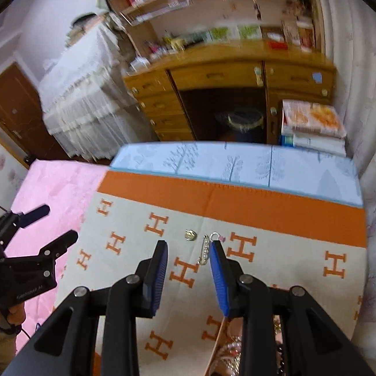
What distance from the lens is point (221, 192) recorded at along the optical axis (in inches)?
13.42

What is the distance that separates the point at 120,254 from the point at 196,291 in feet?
0.594

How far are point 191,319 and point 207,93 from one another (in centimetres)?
118.0

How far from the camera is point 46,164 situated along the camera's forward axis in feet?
3.660

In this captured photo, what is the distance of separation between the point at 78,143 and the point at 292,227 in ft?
6.428

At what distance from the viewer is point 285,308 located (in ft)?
0.193

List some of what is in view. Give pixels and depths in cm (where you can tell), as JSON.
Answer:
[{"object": "silver chain", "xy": [206, 252]}, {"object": "pink cover", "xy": [57, 196], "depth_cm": 79.1}]

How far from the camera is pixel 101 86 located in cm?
94.8

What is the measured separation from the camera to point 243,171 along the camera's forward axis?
35.3 cm

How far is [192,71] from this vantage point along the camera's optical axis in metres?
0.771

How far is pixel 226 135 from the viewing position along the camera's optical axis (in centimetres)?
121.6

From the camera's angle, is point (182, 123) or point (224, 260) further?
point (182, 123)

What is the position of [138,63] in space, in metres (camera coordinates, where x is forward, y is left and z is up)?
(0.900, 0.310, 0.800)

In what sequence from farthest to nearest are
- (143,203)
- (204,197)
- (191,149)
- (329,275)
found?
1. (191,149)
2. (143,203)
3. (204,197)
4. (329,275)

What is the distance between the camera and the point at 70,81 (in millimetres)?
1066

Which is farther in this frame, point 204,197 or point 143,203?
point 143,203

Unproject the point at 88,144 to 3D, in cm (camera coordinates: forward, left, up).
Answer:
(155.4, 99.6, 44.8)

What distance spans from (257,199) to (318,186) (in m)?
0.133
